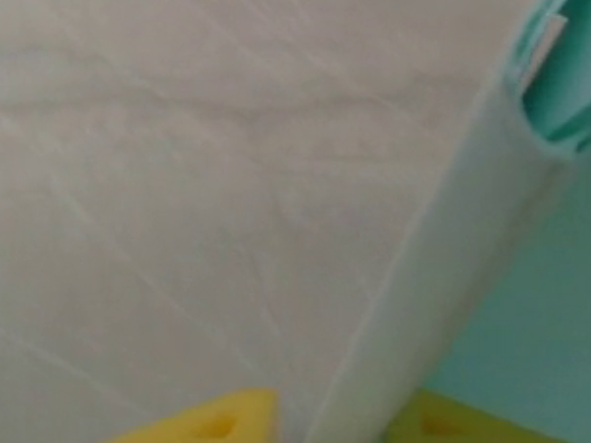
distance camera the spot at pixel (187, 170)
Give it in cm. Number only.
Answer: 15.3
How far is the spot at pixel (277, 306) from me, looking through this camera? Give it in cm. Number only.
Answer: 14.4
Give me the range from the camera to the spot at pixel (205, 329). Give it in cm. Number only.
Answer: 14.3
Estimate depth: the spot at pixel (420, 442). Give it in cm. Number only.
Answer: 7.7
